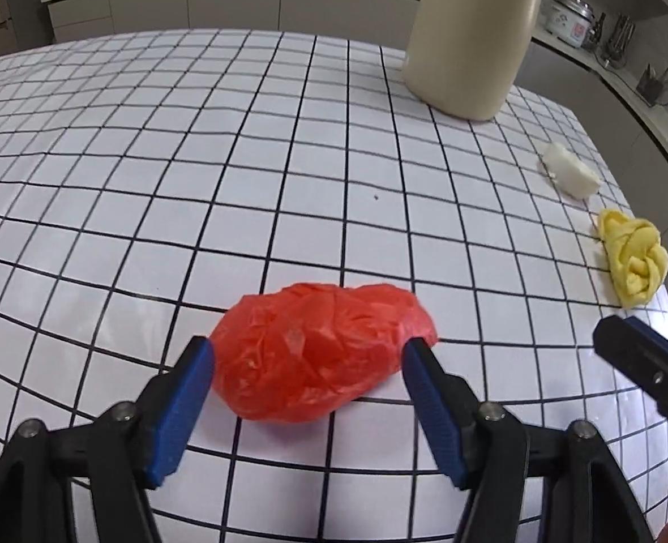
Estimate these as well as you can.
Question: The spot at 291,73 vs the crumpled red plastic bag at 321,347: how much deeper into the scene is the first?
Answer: ~21.1 cm

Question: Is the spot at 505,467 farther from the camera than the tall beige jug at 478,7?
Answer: no

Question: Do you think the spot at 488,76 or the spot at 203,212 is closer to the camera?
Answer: the spot at 203,212

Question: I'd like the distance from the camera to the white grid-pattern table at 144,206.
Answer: ~20.5 cm

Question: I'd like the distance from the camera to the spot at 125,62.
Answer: ~30.7 cm

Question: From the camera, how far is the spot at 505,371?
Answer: ~18.7 cm

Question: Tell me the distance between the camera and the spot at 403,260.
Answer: ~21.6 cm

